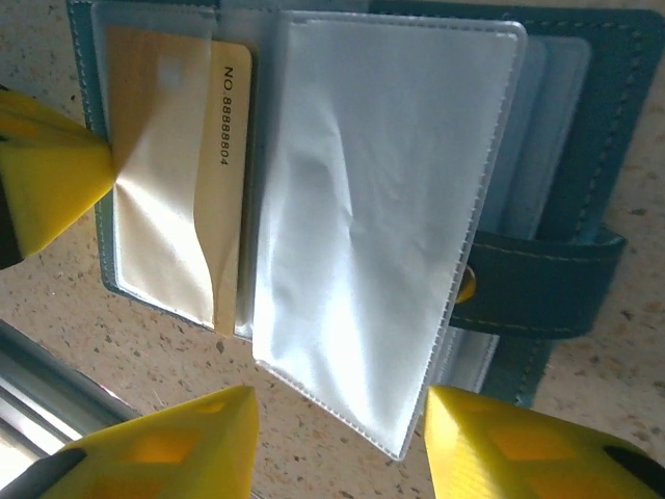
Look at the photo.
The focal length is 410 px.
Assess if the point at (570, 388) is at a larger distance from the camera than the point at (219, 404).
Yes
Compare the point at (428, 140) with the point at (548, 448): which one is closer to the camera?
The point at (548, 448)
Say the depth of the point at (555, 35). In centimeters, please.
8.2 cm
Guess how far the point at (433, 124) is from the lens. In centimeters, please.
8.6 cm
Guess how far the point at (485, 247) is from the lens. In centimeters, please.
8.6 cm
